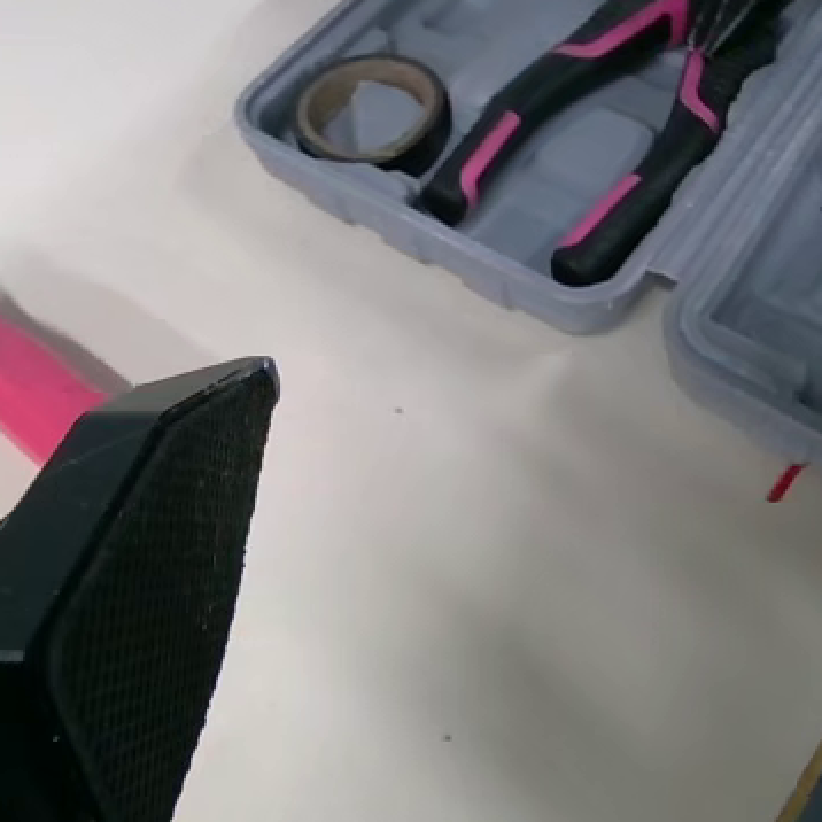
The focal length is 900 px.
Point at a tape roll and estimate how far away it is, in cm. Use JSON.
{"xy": [327, 95], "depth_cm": 24.9}
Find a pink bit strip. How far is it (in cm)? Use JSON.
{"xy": [673, 8], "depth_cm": 24.9}
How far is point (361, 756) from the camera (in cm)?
16.2
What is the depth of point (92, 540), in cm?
6.1
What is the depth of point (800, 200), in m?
0.218
